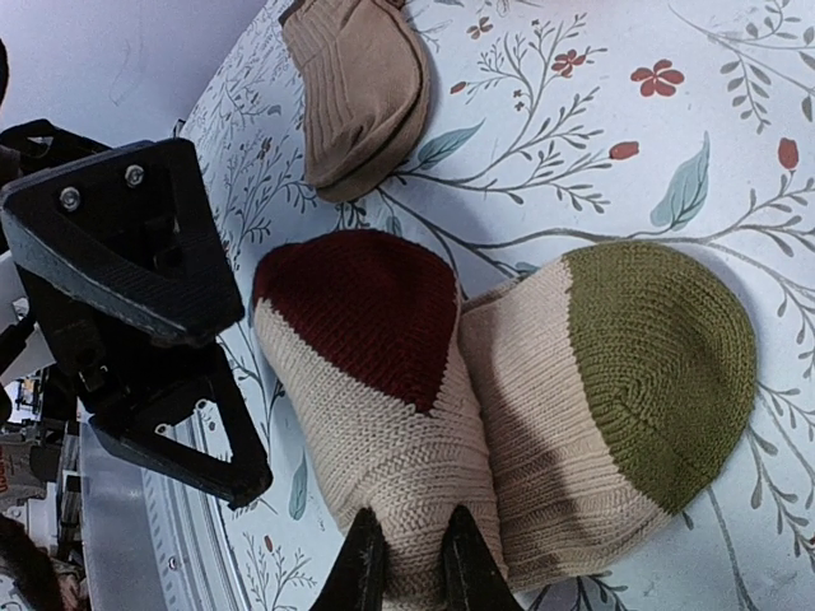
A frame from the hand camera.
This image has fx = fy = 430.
> If I'm looking into the lens and want the brown sock at column 354, row 50 moved next to the beige knit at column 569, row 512, do I move it to my left or right?
A) right B) left
B
> Sweeping your eyes left to right across the picture, which one do you see second, the brown sock at column 354, row 50 or the beige knit?
A) the brown sock B) the beige knit
B
> Applying a synthetic depth-of-field filter focused right near the lens, which would lose less detail, the beige knit or the brown sock at column 354, row 50?
A) the brown sock B) the beige knit
B
> Adding atmospheric haze in post, where far objects fade toward gray, which of the beige knit or the brown sock at column 354, row 50 would fade more toward gray?
A) the brown sock B) the beige knit
A
